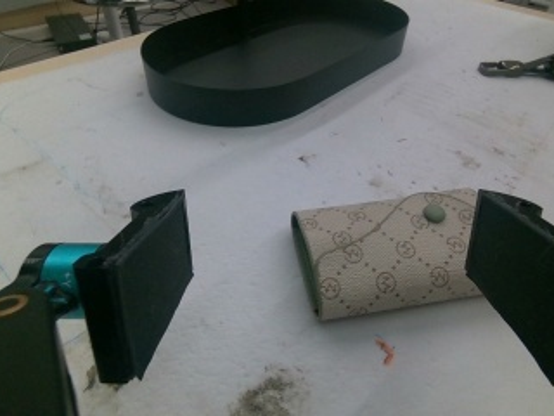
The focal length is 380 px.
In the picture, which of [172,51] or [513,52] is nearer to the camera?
[172,51]

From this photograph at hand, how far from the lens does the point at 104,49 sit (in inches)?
14.99

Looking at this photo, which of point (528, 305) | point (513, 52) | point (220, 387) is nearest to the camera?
point (528, 305)

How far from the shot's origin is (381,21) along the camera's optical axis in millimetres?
426

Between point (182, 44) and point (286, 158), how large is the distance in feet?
0.608

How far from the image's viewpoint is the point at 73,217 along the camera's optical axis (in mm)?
212

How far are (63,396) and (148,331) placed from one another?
3.4 cm

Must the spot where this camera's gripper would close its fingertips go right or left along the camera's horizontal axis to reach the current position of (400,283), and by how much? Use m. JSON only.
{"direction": "right", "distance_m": 0.037}

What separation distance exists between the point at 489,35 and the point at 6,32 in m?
2.489

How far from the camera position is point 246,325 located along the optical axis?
0.546ft

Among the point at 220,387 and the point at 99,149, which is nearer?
the point at 220,387

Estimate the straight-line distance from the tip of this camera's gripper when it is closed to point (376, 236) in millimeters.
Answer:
62

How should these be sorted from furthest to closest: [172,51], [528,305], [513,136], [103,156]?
[172,51]
[513,136]
[103,156]
[528,305]

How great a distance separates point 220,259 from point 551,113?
316mm

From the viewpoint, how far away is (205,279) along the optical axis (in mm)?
183

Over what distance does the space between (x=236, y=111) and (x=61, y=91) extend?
15.9 centimetres

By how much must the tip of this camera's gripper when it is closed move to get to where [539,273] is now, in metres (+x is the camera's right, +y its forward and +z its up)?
(0.040, -0.036, -0.007)

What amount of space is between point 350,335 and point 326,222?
0.171 feet

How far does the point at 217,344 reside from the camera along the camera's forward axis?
16.0cm

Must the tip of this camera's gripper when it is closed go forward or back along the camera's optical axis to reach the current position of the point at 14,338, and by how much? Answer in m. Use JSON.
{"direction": "back", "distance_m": 0.054}

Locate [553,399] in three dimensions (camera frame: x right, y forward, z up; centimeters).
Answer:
(11.0, 14.3, -7.6)

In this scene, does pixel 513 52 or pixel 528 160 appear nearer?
pixel 528 160

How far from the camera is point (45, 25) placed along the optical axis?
7.126ft

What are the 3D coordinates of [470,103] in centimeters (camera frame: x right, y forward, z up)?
(17.2, 32.4, 9.3)

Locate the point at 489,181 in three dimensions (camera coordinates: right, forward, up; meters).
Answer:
(0.143, 0.244, 0.018)

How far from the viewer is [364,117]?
11.82 inches

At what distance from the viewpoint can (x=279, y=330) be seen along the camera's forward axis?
16.5 cm
